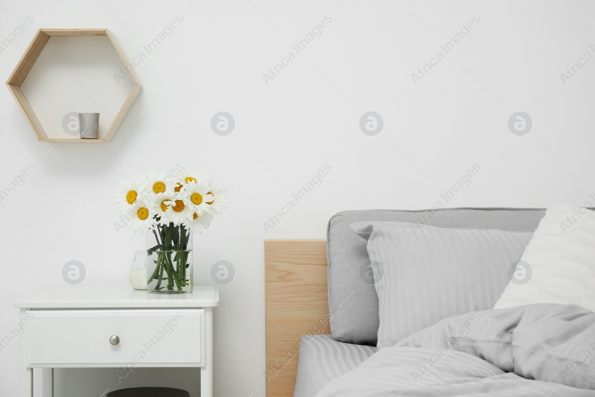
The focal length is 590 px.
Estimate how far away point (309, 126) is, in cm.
175.0
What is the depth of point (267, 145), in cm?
174.1
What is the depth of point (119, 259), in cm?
170.5
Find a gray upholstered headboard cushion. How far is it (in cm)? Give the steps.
Position in the image: (355, 259)
Endpoints: (328, 291), (544, 209)
Apparent size = sqrt((544 - 328)^2 + (291 - 209)^2) = 231 px
Physical size ≈ 57.9 cm
Distance = focal length * physical size / apparent size = 590 * 57.9 / 231 = 147.9 cm
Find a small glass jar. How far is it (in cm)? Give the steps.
Position in the image: (138, 271)
Endpoints: (138, 288), (140, 251)
Apparent size = sqrt((140 - 138)^2 + (288 - 251)^2) = 37 px
Physical size ≈ 9.9 cm
Distance = focal length * physical size / apparent size = 590 * 9.9 / 37 = 157.9 cm
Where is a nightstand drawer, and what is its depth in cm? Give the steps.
Position in the image: (121, 350)
Endpoints: (26, 339), (203, 337)
Apparent size = sqrt((203 - 26)^2 + (339 - 337)^2) = 177 px
Physical size ≈ 41.9 cm
Distance = focal length * physical size / apparent size = 590 * 41.9 / 177 = 139.7 cm
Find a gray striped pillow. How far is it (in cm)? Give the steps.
Position in the image: (436, 271)
Endpoints: (375, 285), (528, 243)
Apparent size = sqrt((528 - 375)^2 + (285 - 243)^2) = 159 px
Physical size ≈ 36.2 cm
Distance = focal length * physical size / apparent size = 590 * 36.2 / 159 = 134.3 cm
